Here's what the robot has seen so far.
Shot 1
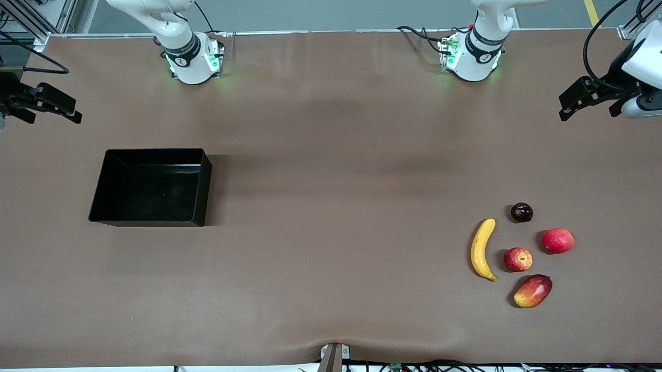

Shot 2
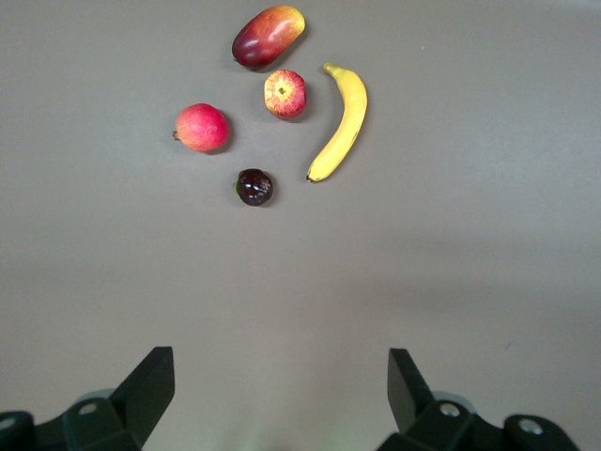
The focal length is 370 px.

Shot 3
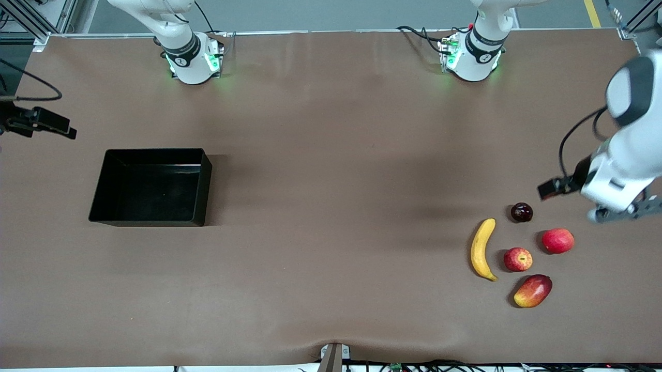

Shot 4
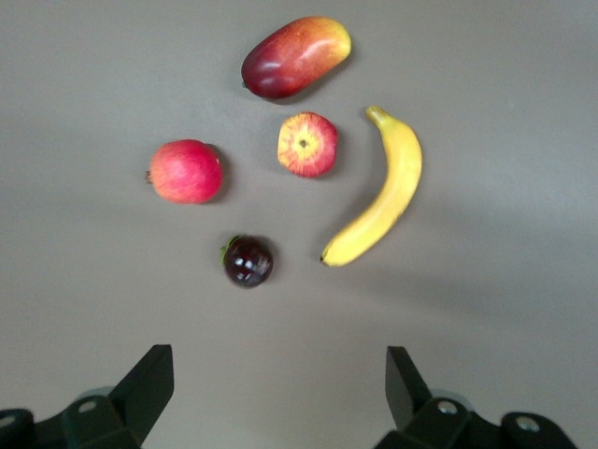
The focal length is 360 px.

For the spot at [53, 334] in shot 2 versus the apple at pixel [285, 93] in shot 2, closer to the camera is the apple at pixel [285, 93] in shot 2.
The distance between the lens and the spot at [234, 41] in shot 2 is 56 cm.
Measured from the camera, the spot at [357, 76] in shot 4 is 42 cm away.
